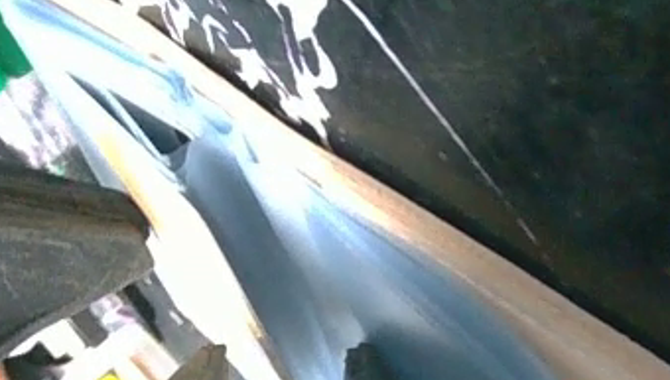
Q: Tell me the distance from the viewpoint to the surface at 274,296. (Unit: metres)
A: That's 0.142 m.
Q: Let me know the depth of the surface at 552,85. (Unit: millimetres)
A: Its depth is about 65 mm.
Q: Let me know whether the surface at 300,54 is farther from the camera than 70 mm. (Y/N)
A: Y
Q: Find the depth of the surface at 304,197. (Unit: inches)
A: It's roughly 4.5 in from the lens.
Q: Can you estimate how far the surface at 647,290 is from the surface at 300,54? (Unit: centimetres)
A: 4.5 cm
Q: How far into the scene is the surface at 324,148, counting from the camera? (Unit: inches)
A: Looks like 4.2 in.
